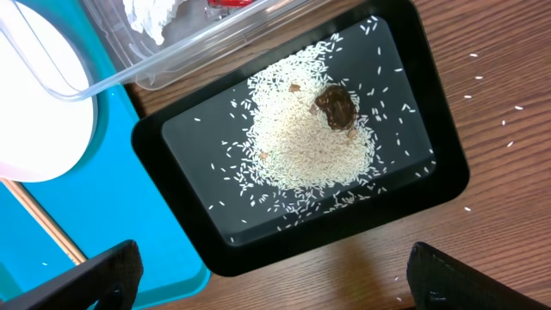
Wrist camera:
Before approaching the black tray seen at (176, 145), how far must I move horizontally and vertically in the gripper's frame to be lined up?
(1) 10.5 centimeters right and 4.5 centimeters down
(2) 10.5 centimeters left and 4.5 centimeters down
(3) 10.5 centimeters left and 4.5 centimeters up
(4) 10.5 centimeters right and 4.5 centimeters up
2
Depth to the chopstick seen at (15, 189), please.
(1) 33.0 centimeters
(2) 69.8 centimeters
1
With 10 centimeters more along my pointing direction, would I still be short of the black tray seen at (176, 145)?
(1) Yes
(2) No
1
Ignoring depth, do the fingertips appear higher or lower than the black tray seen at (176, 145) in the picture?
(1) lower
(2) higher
1
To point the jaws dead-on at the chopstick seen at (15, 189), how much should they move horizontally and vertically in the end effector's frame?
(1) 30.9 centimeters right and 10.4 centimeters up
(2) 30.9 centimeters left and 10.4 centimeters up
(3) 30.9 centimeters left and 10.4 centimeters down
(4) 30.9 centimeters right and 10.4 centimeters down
3
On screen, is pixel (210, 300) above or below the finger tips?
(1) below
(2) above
1
